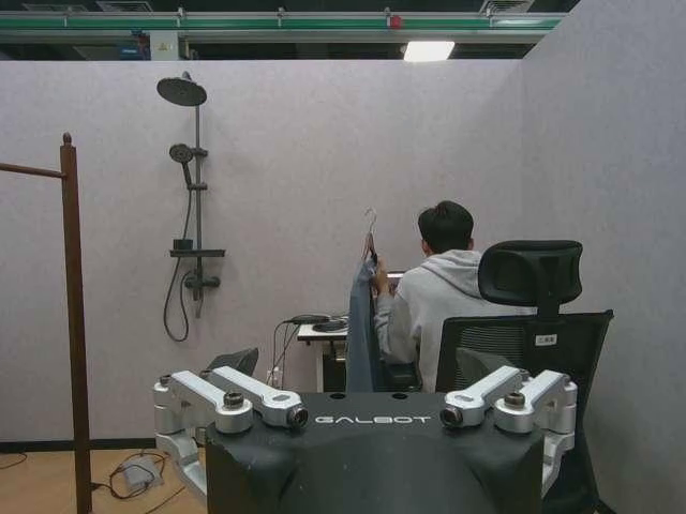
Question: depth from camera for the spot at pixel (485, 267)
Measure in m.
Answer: approx. 1.03 m

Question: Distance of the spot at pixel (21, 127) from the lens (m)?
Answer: approx. 2.31 m

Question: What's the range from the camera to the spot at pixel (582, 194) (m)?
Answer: approx. 1.82 m

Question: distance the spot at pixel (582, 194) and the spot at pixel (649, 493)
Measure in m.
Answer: approx. 1.16 m

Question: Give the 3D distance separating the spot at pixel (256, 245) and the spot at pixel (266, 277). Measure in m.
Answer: approx. 0.19 m

